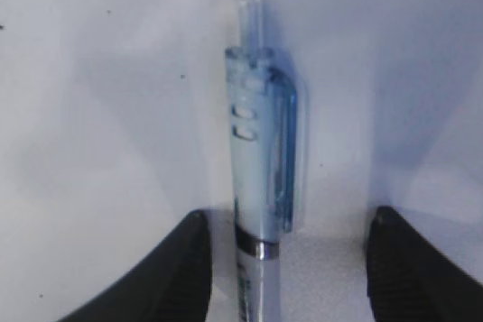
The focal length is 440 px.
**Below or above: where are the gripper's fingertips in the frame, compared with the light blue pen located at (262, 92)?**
Below.

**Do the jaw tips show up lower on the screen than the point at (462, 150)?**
Yes.

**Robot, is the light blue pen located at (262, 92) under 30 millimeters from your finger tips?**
No.

